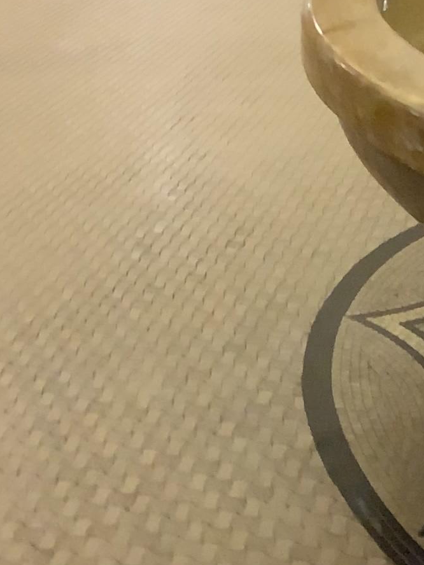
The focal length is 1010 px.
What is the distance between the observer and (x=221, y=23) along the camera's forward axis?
457 centimetres

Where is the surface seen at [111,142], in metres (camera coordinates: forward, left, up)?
(3.38, 0.34, 0.47)

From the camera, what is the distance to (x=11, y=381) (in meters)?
2.19

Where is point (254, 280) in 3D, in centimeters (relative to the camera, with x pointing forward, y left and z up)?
(251, -11, 0)

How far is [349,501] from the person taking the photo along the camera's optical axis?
180 centimetres

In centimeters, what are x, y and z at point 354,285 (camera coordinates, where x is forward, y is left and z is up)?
(236, -33, -1)

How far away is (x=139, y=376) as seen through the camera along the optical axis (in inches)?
85.8

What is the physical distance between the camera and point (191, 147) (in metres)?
3.31

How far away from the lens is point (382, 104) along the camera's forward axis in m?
1.33

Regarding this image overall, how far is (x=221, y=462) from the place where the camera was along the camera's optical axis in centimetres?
192

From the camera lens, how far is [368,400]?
2054mm

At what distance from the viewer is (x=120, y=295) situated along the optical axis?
2.49 m
